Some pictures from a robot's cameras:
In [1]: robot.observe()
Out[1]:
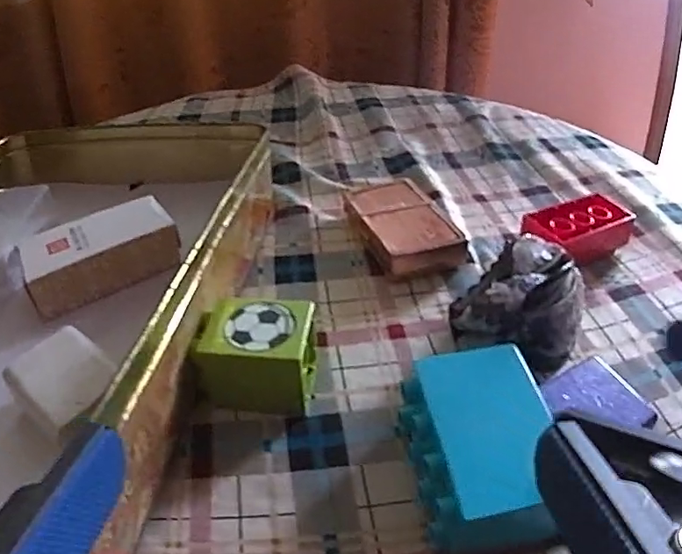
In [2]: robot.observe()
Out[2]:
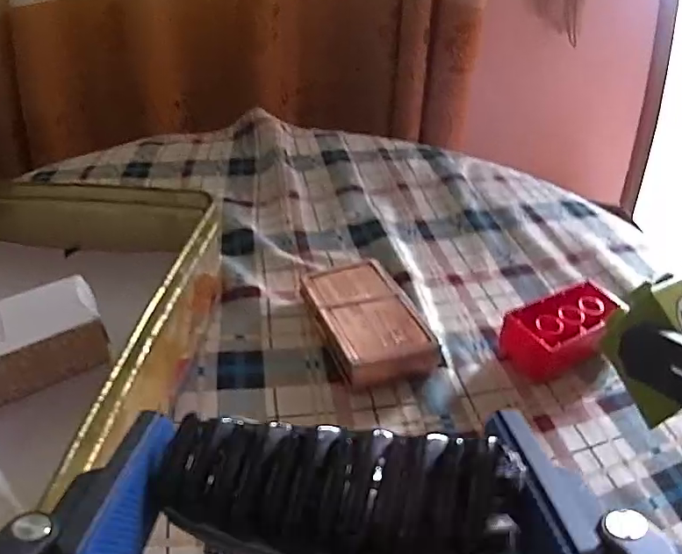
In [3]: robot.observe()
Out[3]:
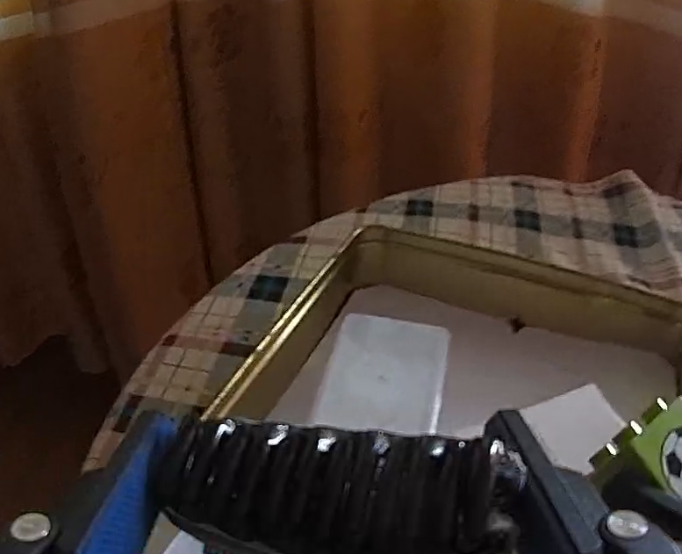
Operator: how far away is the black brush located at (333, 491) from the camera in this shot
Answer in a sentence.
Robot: The range from the camera to the black brush located at (333, 491) is 9.1 cm.
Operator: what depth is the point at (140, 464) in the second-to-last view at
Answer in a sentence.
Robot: The distance from the camera to the point at (140, 464) in the second-to-last view is 9.3 cm.
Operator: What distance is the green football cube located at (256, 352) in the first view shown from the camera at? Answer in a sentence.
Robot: The camera's distance to the green football cube located at (256, 352) in the first view shown comes out to 18.3 cm.
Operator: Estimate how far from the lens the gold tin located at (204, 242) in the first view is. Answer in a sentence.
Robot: The distance from the camera to the gold tin located at (204, 242) in the first view is 19.7 cm.
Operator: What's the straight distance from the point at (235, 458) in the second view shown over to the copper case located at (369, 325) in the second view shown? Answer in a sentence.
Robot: Measured point to point, the point at (235, 458) in the second view shown and the copper case located at (369, 325) in the second view shown are 14.4 cm apart.
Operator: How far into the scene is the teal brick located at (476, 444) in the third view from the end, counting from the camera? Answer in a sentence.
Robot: Relative to the camera, the teal brick located at (476, 444) in the third view from the end sits at a depth of 15.0 cm.
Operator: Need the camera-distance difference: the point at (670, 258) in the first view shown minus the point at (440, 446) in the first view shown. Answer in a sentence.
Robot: Seen from the camera, the point at (670, 258) in the first view shown lies further off than the point at (440, 446) in the first view shown by about 11.0 cm.
